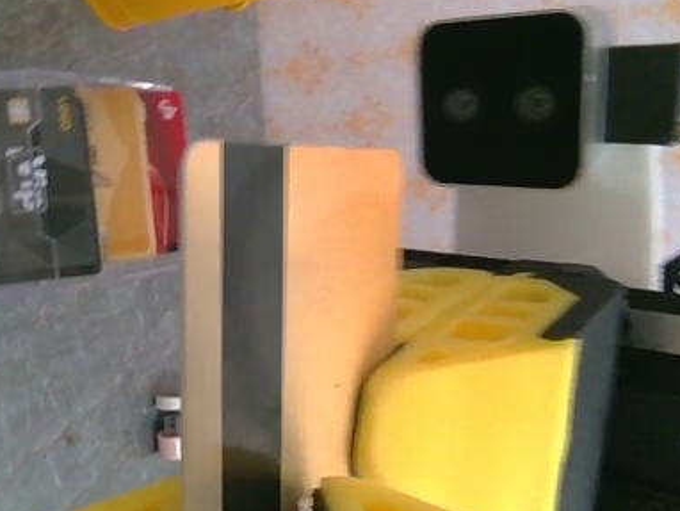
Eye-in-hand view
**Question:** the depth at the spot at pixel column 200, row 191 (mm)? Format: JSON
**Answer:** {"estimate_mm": 67}

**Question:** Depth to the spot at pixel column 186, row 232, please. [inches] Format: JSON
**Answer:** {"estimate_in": 3}

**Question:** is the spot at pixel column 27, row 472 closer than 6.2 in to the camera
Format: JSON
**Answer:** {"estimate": false}

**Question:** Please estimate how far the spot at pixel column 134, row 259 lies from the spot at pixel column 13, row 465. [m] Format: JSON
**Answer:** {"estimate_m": 0.12}

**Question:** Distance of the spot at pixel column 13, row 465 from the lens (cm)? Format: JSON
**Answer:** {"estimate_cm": 33}

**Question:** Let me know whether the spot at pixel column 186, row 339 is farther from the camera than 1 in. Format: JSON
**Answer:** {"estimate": true}

